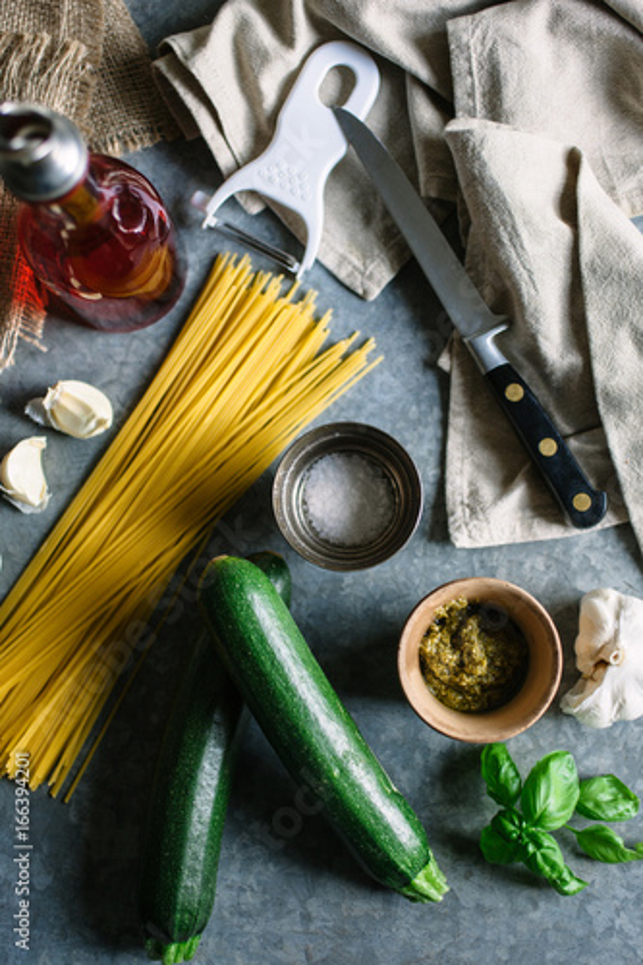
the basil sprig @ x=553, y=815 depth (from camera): 545 mm
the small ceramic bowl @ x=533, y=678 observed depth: 551 mm
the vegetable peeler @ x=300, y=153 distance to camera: 587 mm
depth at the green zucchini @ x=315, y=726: 529 mm
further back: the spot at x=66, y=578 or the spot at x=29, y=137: the spot at x=66, y=578
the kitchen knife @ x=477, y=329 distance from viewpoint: 580 mm
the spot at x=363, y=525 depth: 576 mm
